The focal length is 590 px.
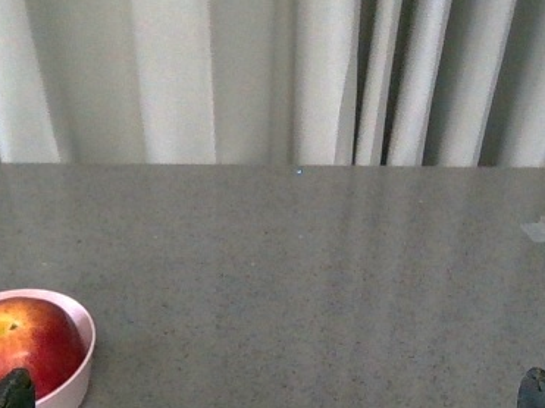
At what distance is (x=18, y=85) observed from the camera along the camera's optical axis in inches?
26.98

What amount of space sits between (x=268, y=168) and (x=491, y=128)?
0.884 feet

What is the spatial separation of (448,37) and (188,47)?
0.28 m

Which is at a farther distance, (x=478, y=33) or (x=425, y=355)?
(x=478, y=33)

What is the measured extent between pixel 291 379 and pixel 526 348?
18.5 cm

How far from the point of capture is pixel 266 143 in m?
0.74

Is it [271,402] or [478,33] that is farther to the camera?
[478,33]

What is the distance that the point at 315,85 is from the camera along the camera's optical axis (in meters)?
0.69

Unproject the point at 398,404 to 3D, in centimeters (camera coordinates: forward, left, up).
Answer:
(39.5, -8.6, -13.7)

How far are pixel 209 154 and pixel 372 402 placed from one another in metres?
0.40

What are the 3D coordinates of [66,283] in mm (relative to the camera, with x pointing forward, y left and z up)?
(505, 183, -71)

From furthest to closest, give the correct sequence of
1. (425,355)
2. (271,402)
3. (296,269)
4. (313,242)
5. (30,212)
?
(30,212) → (313,242) → (296,269) → (425,355) → (271,402)

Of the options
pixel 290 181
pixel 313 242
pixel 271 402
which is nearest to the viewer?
pixel 271 402

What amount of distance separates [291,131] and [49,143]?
0.998 feet

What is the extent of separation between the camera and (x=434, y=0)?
619mm

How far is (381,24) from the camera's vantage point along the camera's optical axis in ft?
2.09

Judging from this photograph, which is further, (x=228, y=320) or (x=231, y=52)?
(x=231, y=52)

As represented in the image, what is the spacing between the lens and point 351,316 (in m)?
0.48

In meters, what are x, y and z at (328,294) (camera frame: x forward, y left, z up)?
(0.506, -0.048, -0.078)

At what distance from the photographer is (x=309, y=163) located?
74.4cm

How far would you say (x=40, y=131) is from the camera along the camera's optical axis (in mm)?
718

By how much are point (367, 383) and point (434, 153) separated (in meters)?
0.40

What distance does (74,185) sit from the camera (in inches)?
26.84
